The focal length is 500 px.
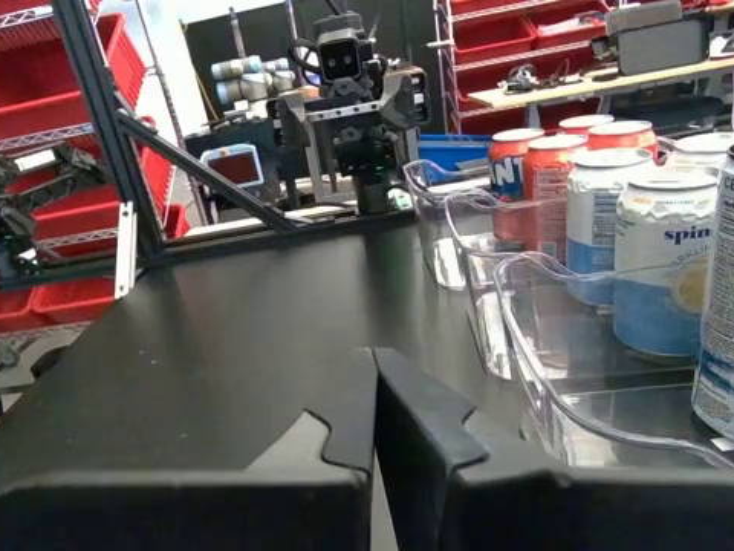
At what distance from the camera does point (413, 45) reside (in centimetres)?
367.9

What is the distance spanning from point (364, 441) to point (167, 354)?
47.1cm

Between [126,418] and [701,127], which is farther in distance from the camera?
[701,127]

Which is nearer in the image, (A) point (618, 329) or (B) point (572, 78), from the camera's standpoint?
(A) point (618, 329)

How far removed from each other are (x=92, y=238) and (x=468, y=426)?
6.145ft

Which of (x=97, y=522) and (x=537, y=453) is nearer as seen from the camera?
(x=97, y=522)

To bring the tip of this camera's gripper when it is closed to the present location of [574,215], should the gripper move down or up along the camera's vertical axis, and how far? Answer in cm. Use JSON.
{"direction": "up", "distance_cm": 6.8}

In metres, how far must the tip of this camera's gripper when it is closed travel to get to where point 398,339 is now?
0.350

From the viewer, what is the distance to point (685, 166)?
38.7 cm

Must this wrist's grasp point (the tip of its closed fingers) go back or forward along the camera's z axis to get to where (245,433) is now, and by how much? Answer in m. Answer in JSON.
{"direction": "forward", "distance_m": 0.250}

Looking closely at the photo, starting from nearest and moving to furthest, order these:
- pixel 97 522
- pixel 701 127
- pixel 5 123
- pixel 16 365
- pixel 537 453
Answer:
pixel 97 522
pixel 537 453
pixel 5 123
pixel 16 365
pixel 701 127

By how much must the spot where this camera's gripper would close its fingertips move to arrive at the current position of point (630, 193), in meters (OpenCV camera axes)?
(0.174, -0.073, 0.235)

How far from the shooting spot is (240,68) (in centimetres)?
266.3

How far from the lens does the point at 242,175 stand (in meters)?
2.634

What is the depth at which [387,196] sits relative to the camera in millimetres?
756

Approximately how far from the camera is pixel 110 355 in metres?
0.498

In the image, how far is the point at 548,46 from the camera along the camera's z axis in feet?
11.151

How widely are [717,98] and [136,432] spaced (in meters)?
3.120

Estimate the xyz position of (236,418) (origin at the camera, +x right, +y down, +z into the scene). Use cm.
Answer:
(-10.2, 11.2, 37.8)

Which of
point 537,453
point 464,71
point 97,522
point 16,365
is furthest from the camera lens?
point 464,71

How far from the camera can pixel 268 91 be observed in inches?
107.37

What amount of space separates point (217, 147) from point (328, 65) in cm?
223.4

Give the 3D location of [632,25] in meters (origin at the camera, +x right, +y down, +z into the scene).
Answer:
(1.289, -1.223, 2.537)

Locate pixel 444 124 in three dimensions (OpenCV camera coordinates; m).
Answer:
(0.578, -1.147, 3.840)

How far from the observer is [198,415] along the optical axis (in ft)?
1.265

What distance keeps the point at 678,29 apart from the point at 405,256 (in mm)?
2517

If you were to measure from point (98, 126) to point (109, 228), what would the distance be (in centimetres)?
111.5
